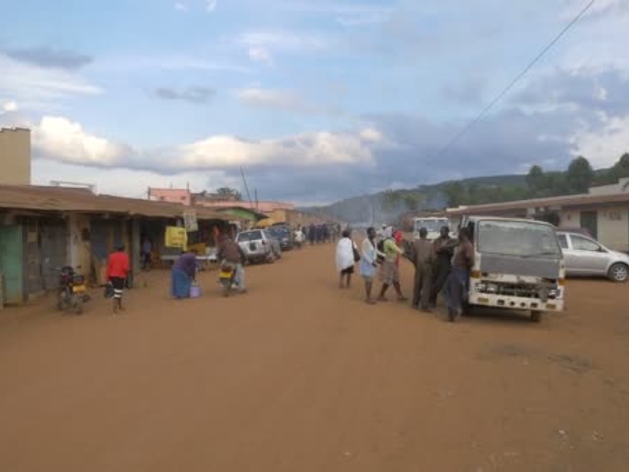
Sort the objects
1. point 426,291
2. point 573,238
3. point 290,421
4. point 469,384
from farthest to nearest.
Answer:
1. point 573,238
2. point 426,291
3. point 469,384
4. point 290,421

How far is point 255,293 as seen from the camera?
16.0 meters

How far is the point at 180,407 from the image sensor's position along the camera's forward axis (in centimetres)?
581

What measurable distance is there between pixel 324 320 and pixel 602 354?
474 centimetres

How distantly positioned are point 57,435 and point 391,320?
6840mm

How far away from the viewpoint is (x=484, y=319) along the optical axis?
11.5m

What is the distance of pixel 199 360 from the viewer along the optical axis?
25.7 ft

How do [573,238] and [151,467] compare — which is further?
[573,238]

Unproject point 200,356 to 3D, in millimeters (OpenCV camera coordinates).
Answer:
(-1517, 1617, 8079)

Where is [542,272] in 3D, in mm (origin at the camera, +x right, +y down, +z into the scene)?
(4150, 665, 10604)

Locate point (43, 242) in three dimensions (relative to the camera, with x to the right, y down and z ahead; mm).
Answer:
(-7276, 168, 16484)

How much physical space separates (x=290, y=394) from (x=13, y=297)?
11.0m

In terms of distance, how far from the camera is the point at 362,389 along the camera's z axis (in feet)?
20.7

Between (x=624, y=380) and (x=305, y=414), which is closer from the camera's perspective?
(x=305, y=414)

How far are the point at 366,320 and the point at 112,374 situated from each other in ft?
16.4

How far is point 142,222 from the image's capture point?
27166mm

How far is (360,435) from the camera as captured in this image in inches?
196

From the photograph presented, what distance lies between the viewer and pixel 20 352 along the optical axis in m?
8.94

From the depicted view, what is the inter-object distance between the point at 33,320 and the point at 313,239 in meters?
43.3

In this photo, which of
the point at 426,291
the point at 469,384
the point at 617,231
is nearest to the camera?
the point at 469,384

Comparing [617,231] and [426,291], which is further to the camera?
[617,231]

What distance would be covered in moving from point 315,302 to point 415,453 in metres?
9.00

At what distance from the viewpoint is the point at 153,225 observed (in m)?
28.9
